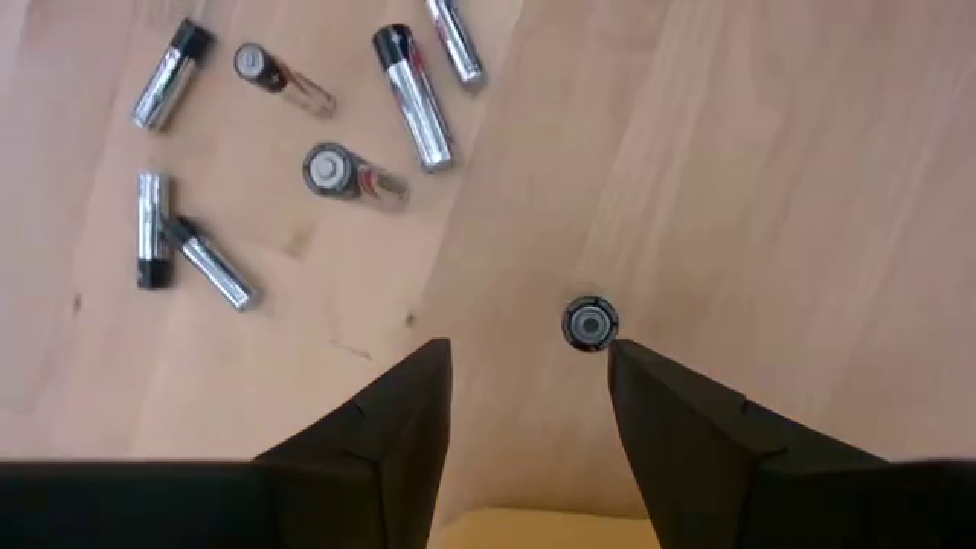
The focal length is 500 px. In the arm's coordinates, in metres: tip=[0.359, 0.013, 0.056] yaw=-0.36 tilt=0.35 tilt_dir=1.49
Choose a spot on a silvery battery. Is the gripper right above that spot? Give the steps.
Silvery battery: pixel (398, 52)
Where the gripper would land: (540, 333)
Offset right in the picture ≈ -0.046 m
Offset up in the picture ≈ 0.093 m
Picture right, in the arm's axes = (cos(yaw), sin(yaw)) = (cos(-0.36), sin(-0.36)) = (0.936, -0.352)
Picture up, in the arm's axes = (-sin(yaw), cos(yaw)) = (0.352, 0.936)
Move = offset right × picture right + offset up × picture up = -0.046 × (0.936, -0.352) + 0.093 × (0.352, 0.936) = (-0.010, 0.103) m
New position = tip + move = (0.359, 0.013) + (-0.010, 0.103) = (0.349, 0.116) m
Length of the move = √((-0.010)² + 0.103²) = 0.103 m
Lined up (within 0.02 m)? 0.103 ≥ 0.02, so no
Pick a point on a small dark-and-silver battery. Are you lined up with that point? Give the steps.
Small dark-and-silver battery: pixel (343, 177)
Where the gripper would land: (540, 333)
Offset right in the picture ≈ -0.050 m
Offset up in the picture ≈ 0.045 m
Picture right, in the arm's axes = (cos(yaw), sin(yaw)) = (cos(-0.36), sin(-0.36)) = (0.936, -0.352)
Picture up, in the arm's axes = (-sin(yaw), cos(yaw)) = (0.352, 0.936)
Move = offset right × picture right + offset up × picture up = -0.050 × (0.936, -0.352) + 0.045 × (0.352, 0.936) = (-0.031, 0.060) m
New position = tip + move = (0.359, 0.013) + (-0.031, 0.060) = (0.328, 0.073) m
Length of the move = √((-0.031)² + 0.060²) = 0.068 m
Lined up (within 0.02 m)? 0.068 ≥ 0.02, so no
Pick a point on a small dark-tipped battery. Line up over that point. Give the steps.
Small dark-tipped battery: pixel (154, 261)
Where the gripper would land: (540, 333)
Offset right in the picture ≈ -0.141 m
Offset up in the picture ≈ 0.026 m
Picture right, in the arm's axes = (cos(yaw), sin(yaw)) = (cos(-0.36), sin(-0.36)) = (0.936, -0.352)
Picture up, in the arm's axes = (-sin(yaw), cos(yaw)) = (0.352, 0.936)
Move = offset right × picture right + offset up × picture up = -0.141 × (0.936, -0.352) + 0.026 × (0.352, 0.936) = (-0.123, 0.074) m
New position = tip + move = (0.359, 0.013) + (-0.123, 0.074) = (0.236, 0.087) m
Length of the move = √((-0.123)² + 0.074²) = 0.144 m
Lined up to begin with (within 0.02 m)? 0.144 ≥ 0.02, so no
